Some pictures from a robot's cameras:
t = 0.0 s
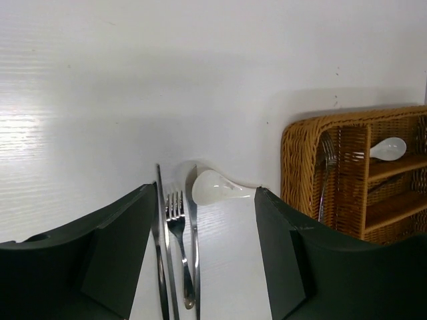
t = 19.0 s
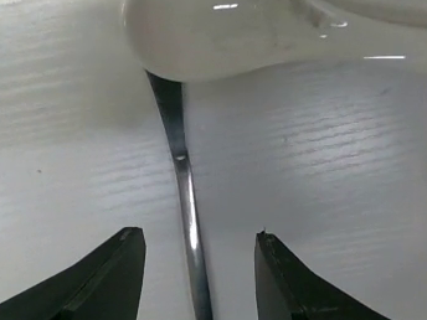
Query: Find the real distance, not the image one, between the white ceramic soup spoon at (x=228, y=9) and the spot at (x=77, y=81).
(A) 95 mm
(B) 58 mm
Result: B
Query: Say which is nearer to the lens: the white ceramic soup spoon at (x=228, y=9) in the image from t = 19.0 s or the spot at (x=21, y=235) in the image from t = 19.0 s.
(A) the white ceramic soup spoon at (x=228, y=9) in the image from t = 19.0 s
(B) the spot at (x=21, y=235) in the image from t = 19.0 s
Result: A
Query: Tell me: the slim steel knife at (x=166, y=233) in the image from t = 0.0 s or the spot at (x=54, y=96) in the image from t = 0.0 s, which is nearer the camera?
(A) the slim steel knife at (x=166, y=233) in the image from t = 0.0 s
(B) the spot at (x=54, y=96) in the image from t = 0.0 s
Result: B
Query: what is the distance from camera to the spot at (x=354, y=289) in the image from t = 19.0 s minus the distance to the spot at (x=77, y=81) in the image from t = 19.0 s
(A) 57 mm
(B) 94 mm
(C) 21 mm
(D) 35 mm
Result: A
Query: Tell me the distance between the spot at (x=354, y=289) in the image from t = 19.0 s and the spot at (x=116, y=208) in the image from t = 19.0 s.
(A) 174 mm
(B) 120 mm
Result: B
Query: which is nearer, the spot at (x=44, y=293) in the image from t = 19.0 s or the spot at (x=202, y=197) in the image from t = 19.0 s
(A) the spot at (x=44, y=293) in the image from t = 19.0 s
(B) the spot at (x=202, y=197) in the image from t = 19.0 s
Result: A
